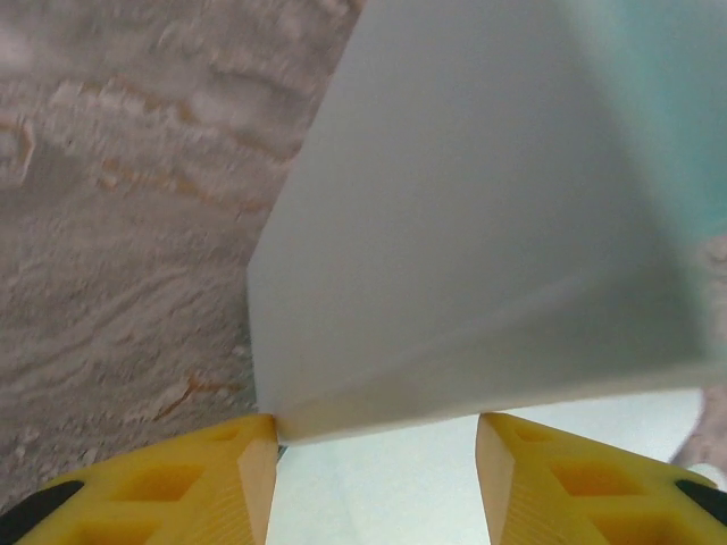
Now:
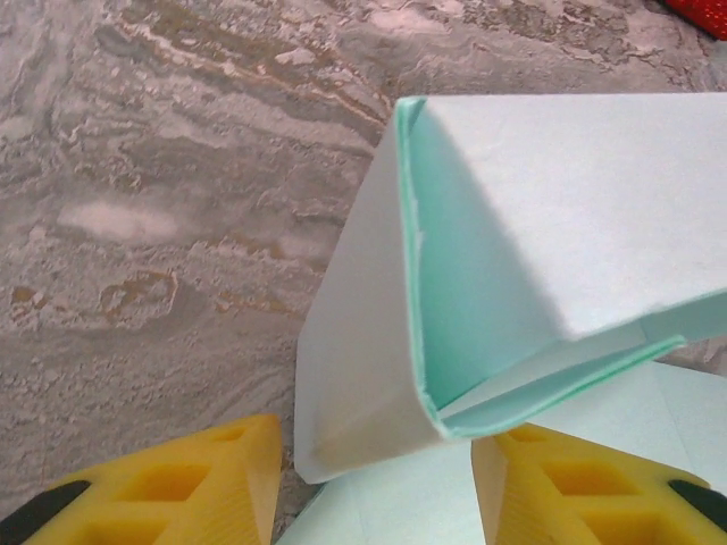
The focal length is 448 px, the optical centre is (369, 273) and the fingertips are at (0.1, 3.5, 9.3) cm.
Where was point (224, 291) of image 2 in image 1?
[109, 159]
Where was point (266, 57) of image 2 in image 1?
out of view
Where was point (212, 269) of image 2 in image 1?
[91, 127]
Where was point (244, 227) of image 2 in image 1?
[140, 72]
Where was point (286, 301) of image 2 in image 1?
[199, 182]
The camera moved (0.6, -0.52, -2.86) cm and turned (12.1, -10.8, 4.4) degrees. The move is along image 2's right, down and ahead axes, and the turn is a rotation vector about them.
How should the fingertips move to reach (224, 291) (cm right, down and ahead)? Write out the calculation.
Match in image 1: (109, 159)
Lens distortion: small
Corrected for the turn = (109, 159) rotated by (-12.1, 10.8, -4.4) degrees = (213, 276)
Disparity in y = 276 − 291 = -15 px
Pixels from centre = 276 − 273 = 3 px
Depth = (focal length × move down − pixels from centre × move ahead) / disparity = (448 × (-0.52) − 3 × (-2.86)) / (-15) = (-232.96 − (-8.58)) / (-15) = -224.38 / (-15) = 15.0 cm
Right of the camera = (x − centre x) × depth / focal length = (224 − 369) × 15.0 / 448 = -4.9 cm
Down from the camera = (y − centre y) × depth / focal length = (291 − 273) × 15.0 / 448 = 0.6 cm
Offset = (right, down, depth) − fingertips = (-4.9, 0.6, 15.0) − (0.1, 3.5, 9.3) = (-5.0, -2.9, 5.7) cm
Between the fingers? no
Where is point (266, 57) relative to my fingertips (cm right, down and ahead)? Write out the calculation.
Match in image 1: out of view, so can't triangulate
Depth by eye ≈ 17.9 cm
Right of the camera = (x − centre x) × depth / focal length = (266 − 369) × 17.9 / 448 = -4.1 cm
Down from the camera = (y − centre y) × depth / focal length = (57 − 273) × 17.9 / 448 = -8.6 cm
Offset = (right, down, depth) − fingertips = (-4.1, -8.6, 17.9) − (0.1, 3.5, 9.3) = (-4.2, -12.1, 8.6) cm
Between the fingers? no
